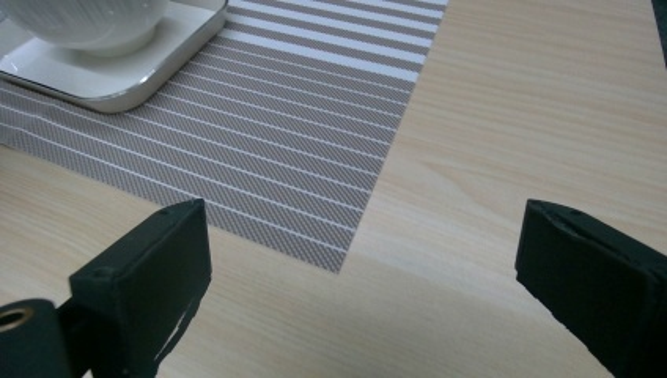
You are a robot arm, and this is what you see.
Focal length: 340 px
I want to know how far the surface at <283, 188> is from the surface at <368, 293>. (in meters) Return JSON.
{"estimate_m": 0.075}
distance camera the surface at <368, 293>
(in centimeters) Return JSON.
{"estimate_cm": 16.0}
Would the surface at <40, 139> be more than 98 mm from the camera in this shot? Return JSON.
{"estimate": true}
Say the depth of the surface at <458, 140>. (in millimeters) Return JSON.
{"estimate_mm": 213}
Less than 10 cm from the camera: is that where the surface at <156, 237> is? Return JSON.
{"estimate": true}
